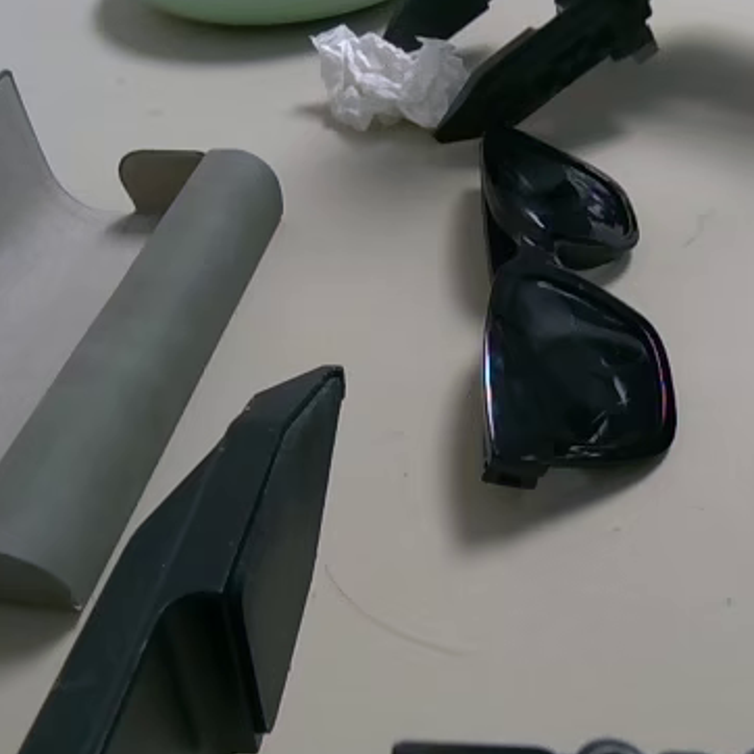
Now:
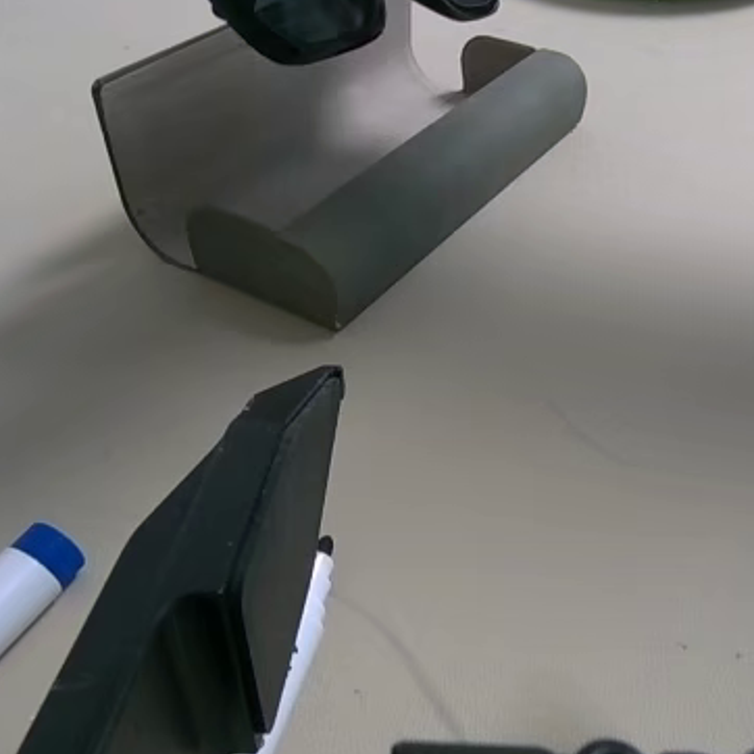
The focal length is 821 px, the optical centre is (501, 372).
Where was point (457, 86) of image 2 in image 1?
[128, 209]
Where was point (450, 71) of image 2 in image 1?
[112, 189]
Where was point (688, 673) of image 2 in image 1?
out of view
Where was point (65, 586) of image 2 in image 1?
out of view
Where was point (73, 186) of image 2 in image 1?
out of view
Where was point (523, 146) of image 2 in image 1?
[229, 277]
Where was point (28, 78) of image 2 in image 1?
out of view
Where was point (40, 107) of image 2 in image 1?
out of view
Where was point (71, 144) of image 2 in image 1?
out of view
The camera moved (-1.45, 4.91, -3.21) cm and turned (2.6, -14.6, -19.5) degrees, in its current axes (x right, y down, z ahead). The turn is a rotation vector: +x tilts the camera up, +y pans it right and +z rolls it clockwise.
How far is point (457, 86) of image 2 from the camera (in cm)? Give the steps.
Match in image 1: (128, 209)
Lens distortion: small
With the camera's turn undone = (128, 209) rotated by (-2.6, 14.6, 19.5) degrees = (419, 184)
Shift in y = 184 - 86 = 98 px
Pixels from centre = 184 - 372 = -188 px
Depth = (focal length · move down - pixels from centre · move ahead) / shift = (821 · 4.91 - (-188) · (-3.21)) / 98 = (4031.11 - 603.48) / 98 = 3427.63 / 98 = 35.0 cm
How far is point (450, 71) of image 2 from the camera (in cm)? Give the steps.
Match in image 1: (112, 189)
Lens distortion: small
With the camera's turn undone = (112, 189) rotated by (-2.6, 14.6, 19.5) degrees = (413, 163)
Shift in y = 163 - 71 = 92 px
Pixels from centre = 163 - 372 = -209 px
Depth = (focal length · move down - pixels from centre · move ahead) / shift = (821 · 4.91 - (-209) · (-3.21)) / 92 = (4031.11 - 670.89) / 92 = 3360.22 / 92 = 36.5 cm
